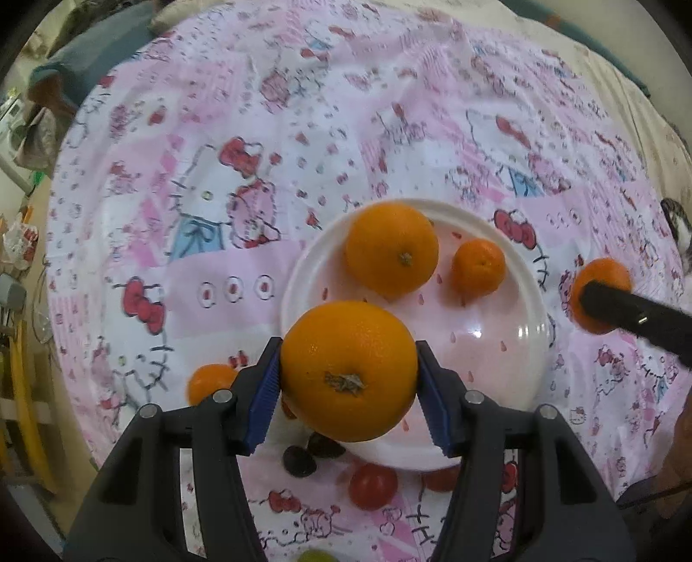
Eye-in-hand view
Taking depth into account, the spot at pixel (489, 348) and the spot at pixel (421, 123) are 0.237 m apart.
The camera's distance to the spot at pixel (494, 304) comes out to 0.194 m.
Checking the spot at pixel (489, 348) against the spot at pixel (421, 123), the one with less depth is the spot at pixel (489, 348).
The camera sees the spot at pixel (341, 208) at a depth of 0.207 m.
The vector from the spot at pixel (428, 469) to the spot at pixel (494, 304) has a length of 0.137 m.
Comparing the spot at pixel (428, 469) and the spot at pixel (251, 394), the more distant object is the spot at pixel (428, 469).
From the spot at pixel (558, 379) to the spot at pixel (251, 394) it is 0.238 m.
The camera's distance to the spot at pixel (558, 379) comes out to 0.165 m.
